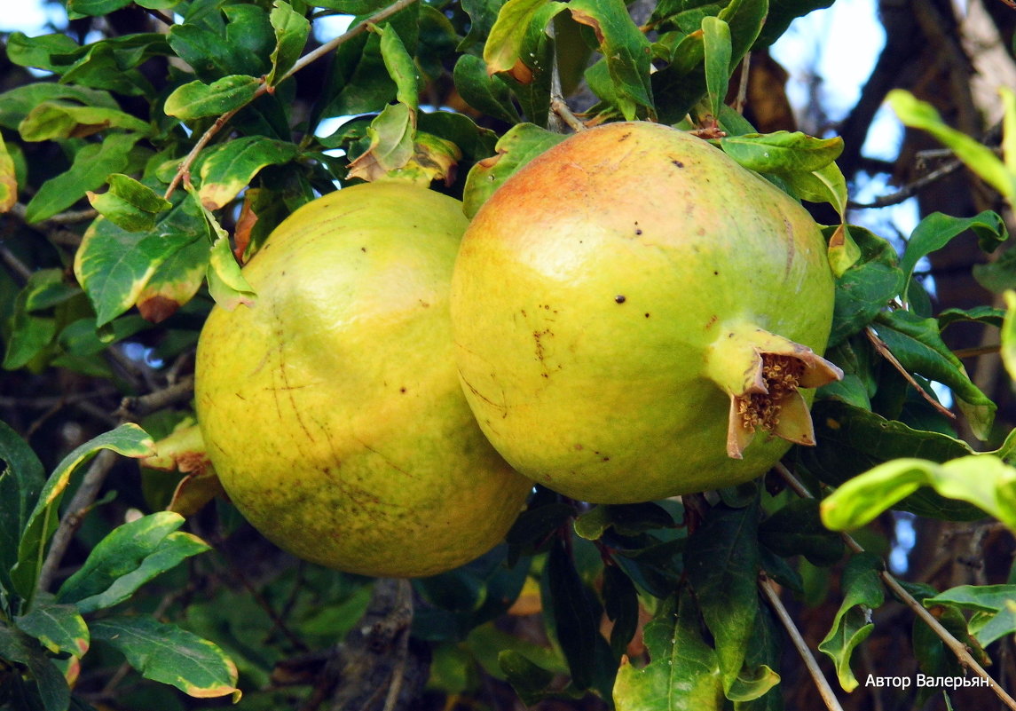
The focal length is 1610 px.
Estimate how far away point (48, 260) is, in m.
0.545
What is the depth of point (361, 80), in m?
0.429
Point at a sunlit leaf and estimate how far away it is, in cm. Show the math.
Pixel: (54, 494)
Edge pixels: (11, 578), (127, 423)
Apparent span = √((127 - 11)² + (578 - 423)²) = 194 px
Actual span ≈ 4.6 cm
Distance = focal length × actual span / apparent span = 1610 × 4.6 / 194 = 38.2 cm
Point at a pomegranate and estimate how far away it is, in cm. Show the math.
Pixel: (640, 317)
Edge pixels: (457, 262), (841, 375)
Apparent span = √((841 - 457)² + (375 - 262)²) = 400 px
Actual span ≈ 8.3 cm
Distance = focal length × actual span / apparent span = 1610 × 8.3 / 400 = 33.4 cm
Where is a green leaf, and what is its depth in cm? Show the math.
Pixel: (726, 581)
Edge pixels: (723, 506), (728, 697)
Apparent span = √((728 - 723)² + (697 - 506)²) = 191 px
Actual span ≈ 4.7 cm
Distance = focal length × actual span / apparent span = 1610 × 4.7 / 191 = 39.6 cm
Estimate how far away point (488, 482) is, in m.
0.384
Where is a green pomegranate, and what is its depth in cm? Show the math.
Pixel: (355, 393)
Edge pixels: (324, 198), (385, 576)
Apparent span = √((385 - 324)² + (576 - 198)²) = 383 px
Actual span ≈ 9.0 cm
Distance = focal length × actual span / apparent span = 1610 × 9.0 / 383 = 37.8 cm
